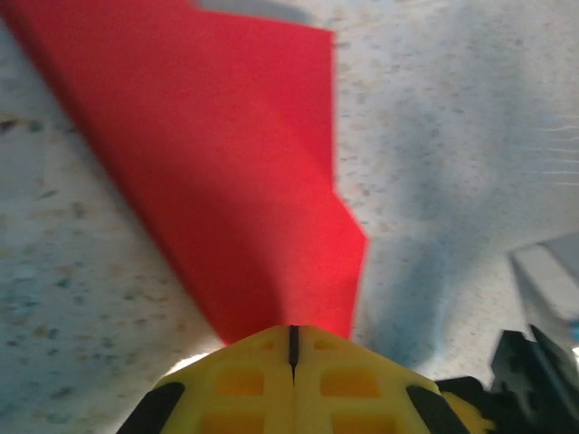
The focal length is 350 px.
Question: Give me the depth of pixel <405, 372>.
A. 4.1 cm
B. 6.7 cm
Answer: B

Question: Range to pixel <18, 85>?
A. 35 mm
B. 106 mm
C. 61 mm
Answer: C

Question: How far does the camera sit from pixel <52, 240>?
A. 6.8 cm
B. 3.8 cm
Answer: A

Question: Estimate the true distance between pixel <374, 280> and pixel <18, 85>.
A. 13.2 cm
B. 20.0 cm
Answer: A

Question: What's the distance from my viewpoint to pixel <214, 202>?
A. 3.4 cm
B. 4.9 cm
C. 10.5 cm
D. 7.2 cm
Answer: D

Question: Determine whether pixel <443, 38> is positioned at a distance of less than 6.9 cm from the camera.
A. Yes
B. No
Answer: B

